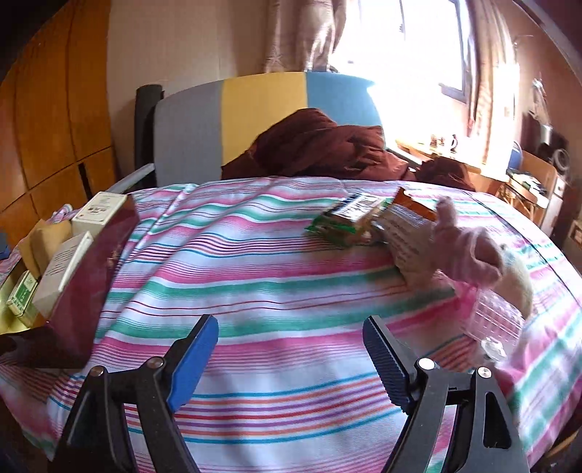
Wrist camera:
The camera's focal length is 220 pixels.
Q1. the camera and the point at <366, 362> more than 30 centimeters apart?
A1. no

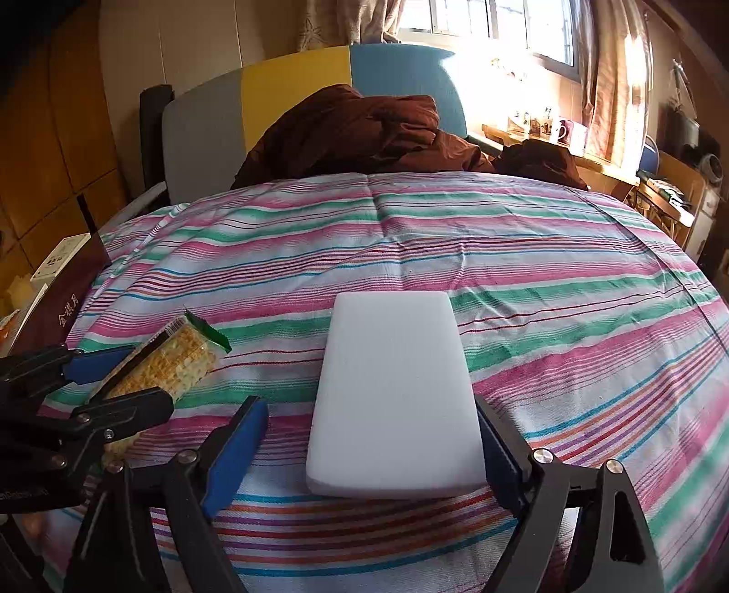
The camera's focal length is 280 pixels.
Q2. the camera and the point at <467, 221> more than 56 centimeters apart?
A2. no

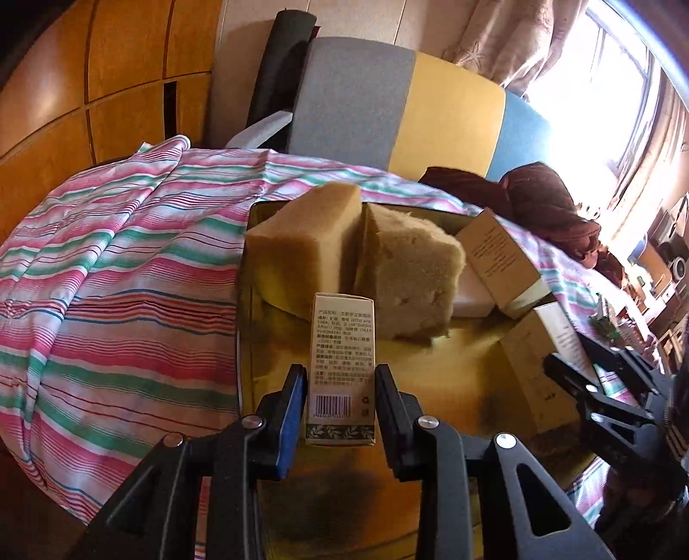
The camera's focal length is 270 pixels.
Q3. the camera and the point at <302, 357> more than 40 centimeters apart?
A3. no

